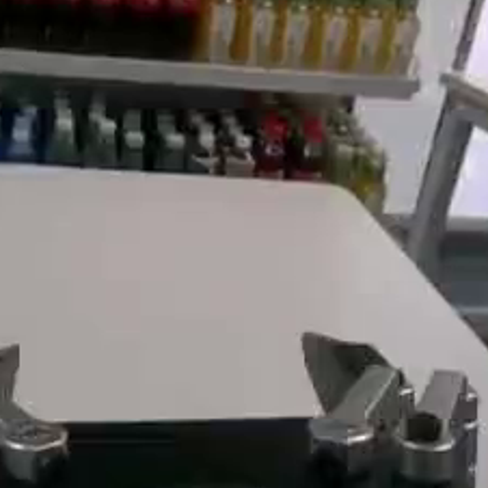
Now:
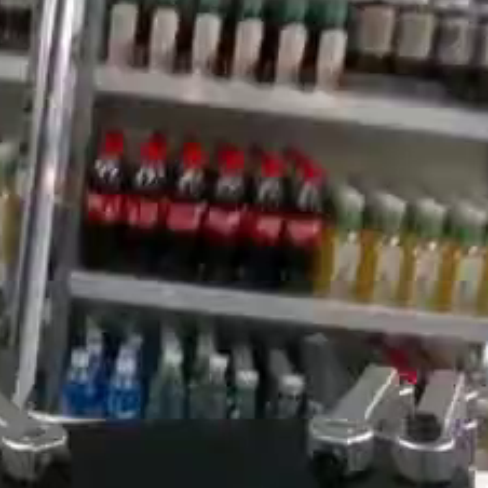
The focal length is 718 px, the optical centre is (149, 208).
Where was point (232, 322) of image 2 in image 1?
[118, 88]
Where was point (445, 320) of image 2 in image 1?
[314, 77]
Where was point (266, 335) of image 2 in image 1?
[151, 99]
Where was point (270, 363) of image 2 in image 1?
[157, 124]
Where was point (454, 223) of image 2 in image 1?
out of view
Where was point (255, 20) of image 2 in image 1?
out of view
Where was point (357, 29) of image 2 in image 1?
out of view
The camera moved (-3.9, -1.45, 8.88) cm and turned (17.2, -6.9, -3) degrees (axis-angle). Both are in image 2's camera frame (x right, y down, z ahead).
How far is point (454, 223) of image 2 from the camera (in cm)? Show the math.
Same point in image 1: out of view, so can't triangulate
Depth ≈ 124.2 cm
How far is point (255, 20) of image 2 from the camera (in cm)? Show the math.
Same point in image 1: out of view, so can't triangulate
Depth ≈ 123.5 cm
